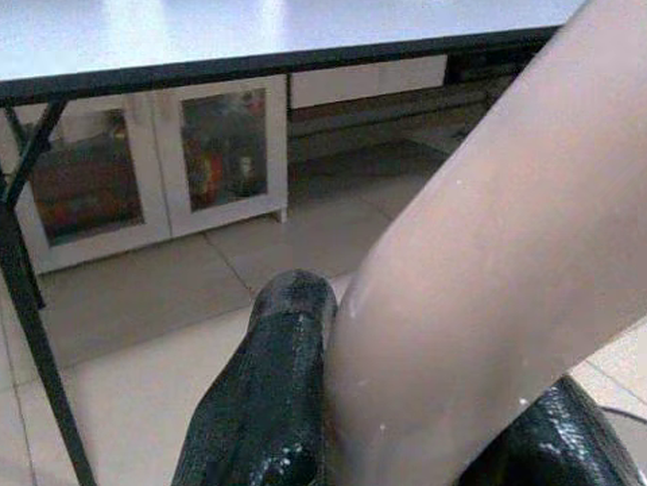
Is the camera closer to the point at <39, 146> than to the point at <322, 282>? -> No.
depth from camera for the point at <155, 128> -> 123.6 cm.
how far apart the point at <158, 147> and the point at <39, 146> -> Around 55.9 cm.
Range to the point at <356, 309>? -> I'd estimate 6.4 cm.
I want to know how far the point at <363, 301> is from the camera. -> Roughly 6.4 cm.
